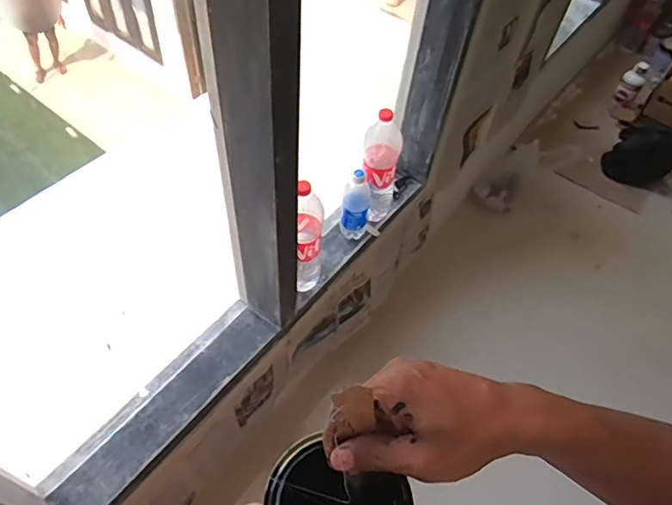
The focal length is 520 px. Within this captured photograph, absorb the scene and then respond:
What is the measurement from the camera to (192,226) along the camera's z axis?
64.10 inches

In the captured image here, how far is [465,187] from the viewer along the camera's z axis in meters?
1.884

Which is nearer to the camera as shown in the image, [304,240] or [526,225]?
[304,240]

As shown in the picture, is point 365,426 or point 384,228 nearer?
point 365,426

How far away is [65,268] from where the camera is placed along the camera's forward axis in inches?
58.95

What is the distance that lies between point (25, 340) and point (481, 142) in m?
1.513

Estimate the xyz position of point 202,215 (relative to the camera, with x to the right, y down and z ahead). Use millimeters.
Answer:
(-413, -113, 1610)

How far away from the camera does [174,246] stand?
5.261ft

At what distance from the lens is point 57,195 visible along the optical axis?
1476 millimetres

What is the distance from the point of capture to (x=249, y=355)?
1.087 metres

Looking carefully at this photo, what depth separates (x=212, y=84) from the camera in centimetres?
69.7

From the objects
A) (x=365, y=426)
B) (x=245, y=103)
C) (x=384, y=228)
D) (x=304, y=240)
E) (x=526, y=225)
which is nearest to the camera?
(x=365, y=426)

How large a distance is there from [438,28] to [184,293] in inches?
41.23

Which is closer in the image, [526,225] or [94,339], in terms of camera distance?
[94,339]

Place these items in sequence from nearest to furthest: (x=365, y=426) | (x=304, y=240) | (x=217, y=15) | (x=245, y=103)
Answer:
(x=365, y=426), (x=217, y=15), (x=245, y=103), (x=304, y=240)

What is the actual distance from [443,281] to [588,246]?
0.533 meters

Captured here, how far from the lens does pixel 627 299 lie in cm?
181.5

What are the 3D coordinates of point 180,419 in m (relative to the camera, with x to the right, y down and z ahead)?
(-0.300, 0.321, 1.009)

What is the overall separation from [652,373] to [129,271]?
178.3 centimetres

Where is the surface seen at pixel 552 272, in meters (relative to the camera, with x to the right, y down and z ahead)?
(0.784, 0.073, 1.912)

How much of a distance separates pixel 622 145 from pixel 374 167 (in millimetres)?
1288

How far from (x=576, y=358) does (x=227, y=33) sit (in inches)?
72.20

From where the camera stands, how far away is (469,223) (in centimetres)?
195.8
